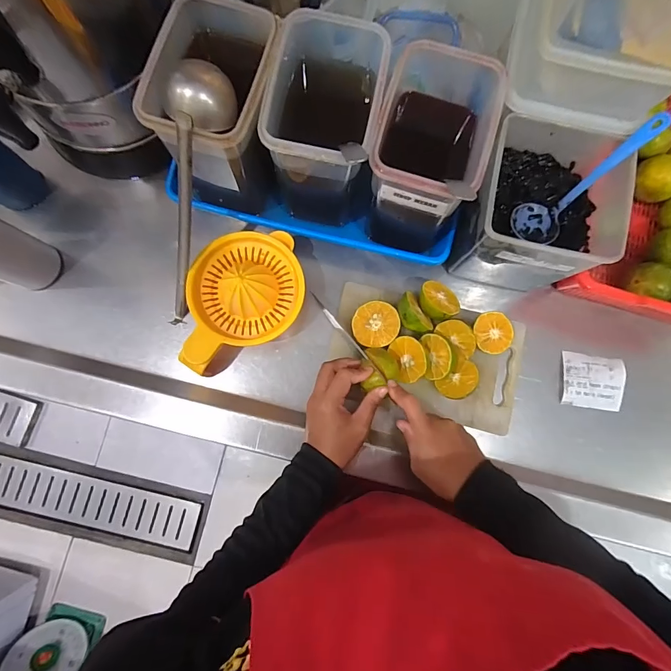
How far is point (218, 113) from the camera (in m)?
0.380
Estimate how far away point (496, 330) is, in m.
0.461
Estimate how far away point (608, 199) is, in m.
0.371
